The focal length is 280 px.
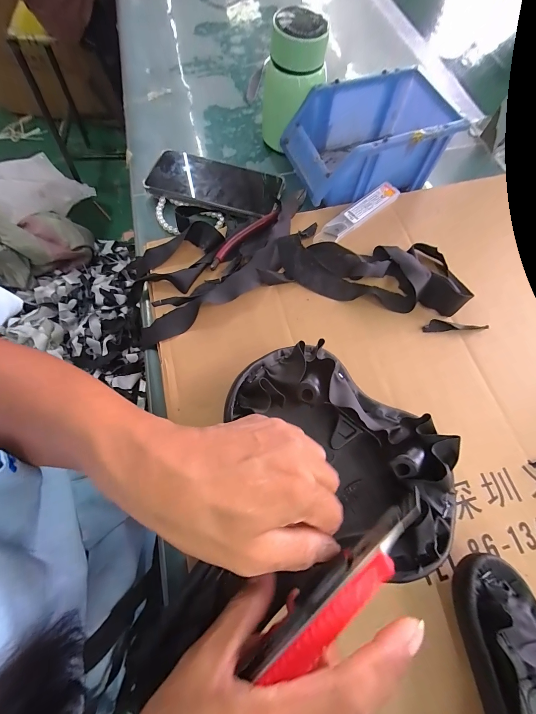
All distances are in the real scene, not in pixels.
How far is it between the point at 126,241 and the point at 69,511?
134.4cm

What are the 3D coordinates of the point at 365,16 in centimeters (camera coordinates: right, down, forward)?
(23.5, -82.5, 68.9)

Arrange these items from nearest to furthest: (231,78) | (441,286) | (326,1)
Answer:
(441,286) → (231,78) → (326,1)

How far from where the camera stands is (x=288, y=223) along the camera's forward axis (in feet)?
1.075

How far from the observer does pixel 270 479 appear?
0.133 metres

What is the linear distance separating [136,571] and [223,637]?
0.255 metres

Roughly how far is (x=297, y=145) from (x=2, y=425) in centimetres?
40.6

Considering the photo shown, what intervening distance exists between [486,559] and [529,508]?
0.081m

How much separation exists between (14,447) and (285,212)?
317mm

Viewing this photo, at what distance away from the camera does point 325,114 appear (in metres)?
0.358

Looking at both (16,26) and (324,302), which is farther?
(16,26)

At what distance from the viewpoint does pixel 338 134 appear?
38.8 cm

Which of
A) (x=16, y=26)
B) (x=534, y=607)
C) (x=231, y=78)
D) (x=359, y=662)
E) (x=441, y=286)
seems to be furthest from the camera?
(x=16, y=26)

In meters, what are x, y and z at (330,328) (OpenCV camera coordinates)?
(0.064, -0.029, 0.289)

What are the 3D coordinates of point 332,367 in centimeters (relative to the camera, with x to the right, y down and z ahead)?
(4.6, 0.7, 20.5)

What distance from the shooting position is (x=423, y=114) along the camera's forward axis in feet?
1.295

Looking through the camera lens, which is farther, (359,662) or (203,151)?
(203,151)

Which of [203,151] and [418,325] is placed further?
[203,151]

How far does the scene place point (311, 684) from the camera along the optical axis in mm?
113

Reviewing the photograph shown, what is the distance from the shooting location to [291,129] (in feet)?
1.172

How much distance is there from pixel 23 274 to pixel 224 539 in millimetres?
1303

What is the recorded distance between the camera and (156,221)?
14.01 inches

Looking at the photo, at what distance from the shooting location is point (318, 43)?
1.020 ft
